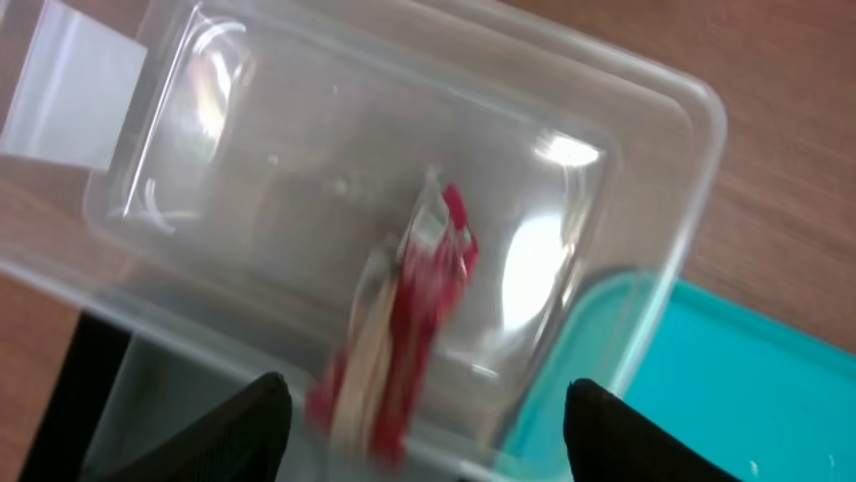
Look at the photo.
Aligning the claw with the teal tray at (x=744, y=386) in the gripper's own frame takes 8 inches right and 5 inches down.
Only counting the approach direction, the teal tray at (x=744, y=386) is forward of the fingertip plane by 5 inches.
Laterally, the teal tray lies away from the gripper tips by 8 inches right.
